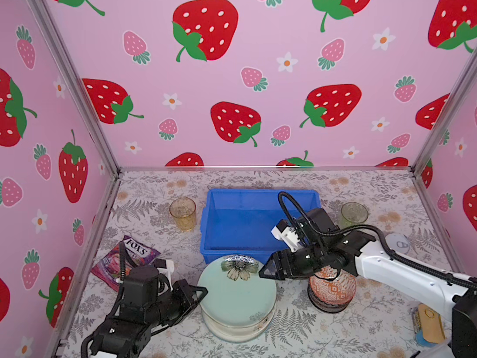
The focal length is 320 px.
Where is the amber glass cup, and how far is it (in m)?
(184, 215), 0.977 m
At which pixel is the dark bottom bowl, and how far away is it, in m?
(324, 307), 0.815 m
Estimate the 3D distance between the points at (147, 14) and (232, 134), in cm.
45.7
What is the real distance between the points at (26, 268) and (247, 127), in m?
0.78
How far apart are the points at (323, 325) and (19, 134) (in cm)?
91.7
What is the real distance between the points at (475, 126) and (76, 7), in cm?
117.8
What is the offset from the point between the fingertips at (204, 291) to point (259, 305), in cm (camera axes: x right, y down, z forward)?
13.4, 2.9, -2.1
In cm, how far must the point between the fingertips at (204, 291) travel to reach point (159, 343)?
20.6
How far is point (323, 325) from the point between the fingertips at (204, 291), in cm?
34.4
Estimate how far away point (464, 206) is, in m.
1.01
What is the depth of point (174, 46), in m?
0.92
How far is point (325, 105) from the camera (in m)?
1.08
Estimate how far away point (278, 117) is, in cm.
110.8
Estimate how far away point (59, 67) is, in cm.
91.7
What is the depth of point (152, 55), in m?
0.94
